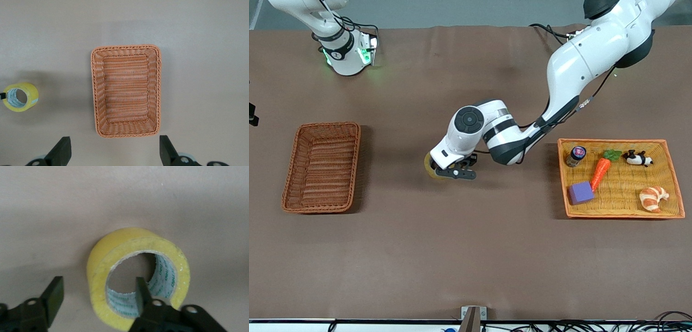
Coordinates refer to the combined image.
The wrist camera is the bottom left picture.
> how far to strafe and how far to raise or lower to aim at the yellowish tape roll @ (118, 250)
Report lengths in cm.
right by 1.8 cm / up by 3.8 cm
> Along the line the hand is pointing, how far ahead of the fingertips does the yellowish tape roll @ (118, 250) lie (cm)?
0.6 cm
